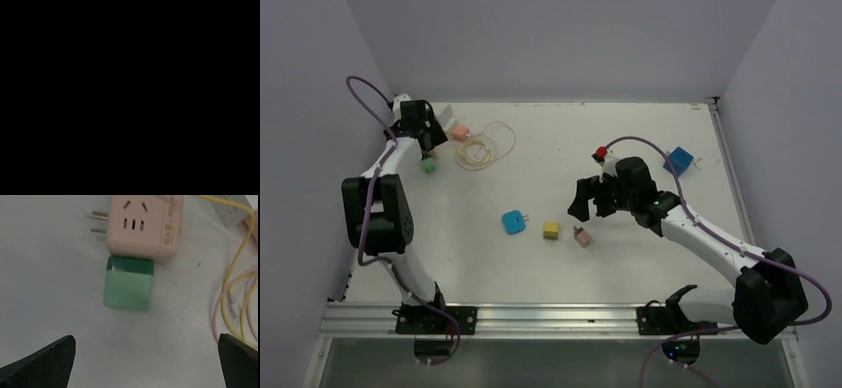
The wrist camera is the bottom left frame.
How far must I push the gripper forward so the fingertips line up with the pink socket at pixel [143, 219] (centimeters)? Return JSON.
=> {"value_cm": 9.1}
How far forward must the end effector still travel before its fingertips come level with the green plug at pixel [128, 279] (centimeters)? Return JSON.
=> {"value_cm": 7.2}
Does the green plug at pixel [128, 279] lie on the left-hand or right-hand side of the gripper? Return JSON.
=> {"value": "left"}
